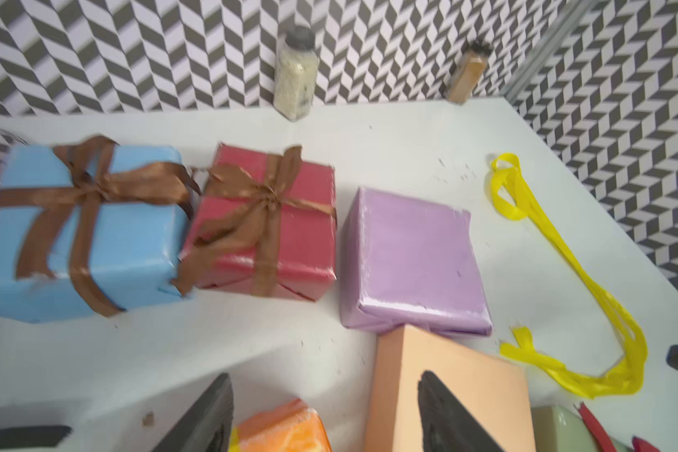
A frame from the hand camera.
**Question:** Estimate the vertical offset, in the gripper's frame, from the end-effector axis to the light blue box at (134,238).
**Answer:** 2.7 centimetres down

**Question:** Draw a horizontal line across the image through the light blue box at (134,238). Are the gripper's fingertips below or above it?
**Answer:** below

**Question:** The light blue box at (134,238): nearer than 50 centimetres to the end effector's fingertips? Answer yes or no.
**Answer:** yes

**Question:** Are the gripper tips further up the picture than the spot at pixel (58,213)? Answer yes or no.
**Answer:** no

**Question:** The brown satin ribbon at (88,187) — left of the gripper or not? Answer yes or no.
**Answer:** yes

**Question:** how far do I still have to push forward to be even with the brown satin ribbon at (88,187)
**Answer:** 16.1 centimetres

